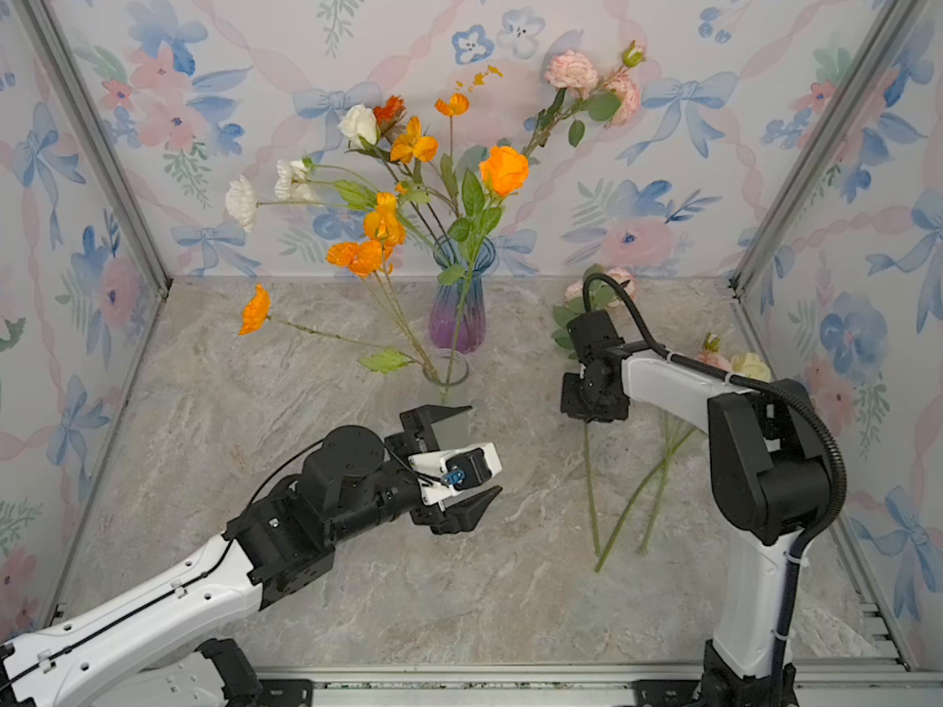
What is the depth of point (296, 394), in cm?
106.4
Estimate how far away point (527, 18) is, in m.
0.887
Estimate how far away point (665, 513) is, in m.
0.932
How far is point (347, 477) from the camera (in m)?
0.521
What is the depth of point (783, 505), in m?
0.549
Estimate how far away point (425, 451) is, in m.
0.624
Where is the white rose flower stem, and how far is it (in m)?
(357, 123), 0.838 m
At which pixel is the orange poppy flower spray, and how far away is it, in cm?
(410, 147), 87.5 cm
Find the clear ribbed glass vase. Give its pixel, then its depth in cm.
(447, 368), 87.7 cm
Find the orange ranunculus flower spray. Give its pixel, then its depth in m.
(365, 258), 0.717 m
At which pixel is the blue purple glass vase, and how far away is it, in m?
(458, 315), 1.066 m
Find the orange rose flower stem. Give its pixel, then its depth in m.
(505, 169), 0.780 m
